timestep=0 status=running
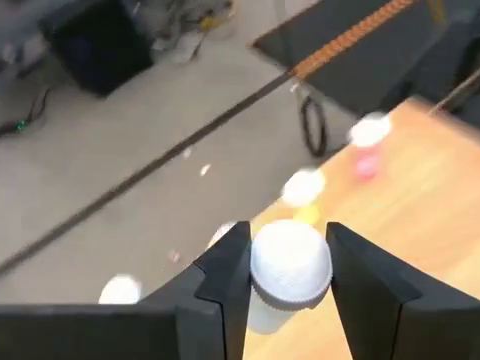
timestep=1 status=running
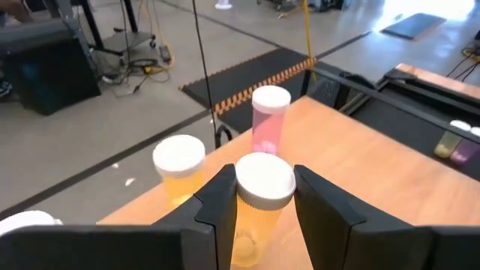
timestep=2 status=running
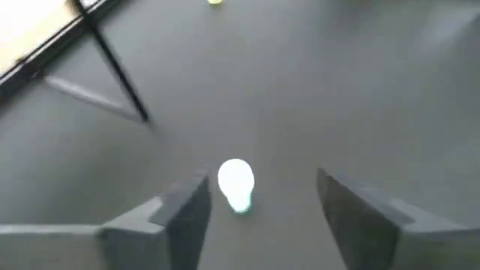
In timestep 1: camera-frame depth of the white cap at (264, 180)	0.3 ft
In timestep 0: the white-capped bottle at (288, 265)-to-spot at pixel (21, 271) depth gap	5.1 ft
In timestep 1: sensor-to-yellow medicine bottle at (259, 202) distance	0.3 ft
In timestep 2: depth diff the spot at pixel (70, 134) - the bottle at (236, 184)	0.4 ft
